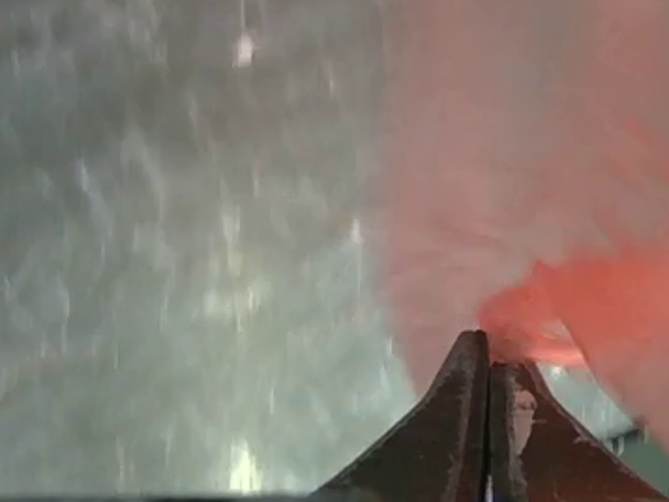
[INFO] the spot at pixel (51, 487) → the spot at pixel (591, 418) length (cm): 18.2
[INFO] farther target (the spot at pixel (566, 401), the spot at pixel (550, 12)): spot at pixel (566, 401)
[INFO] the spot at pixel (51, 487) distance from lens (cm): 21.7
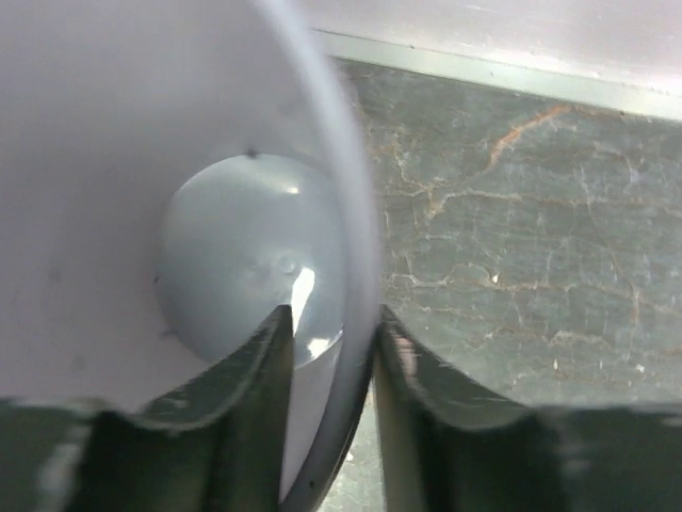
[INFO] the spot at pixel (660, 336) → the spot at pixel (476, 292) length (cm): 13.5
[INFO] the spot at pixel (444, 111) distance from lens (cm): 38.6
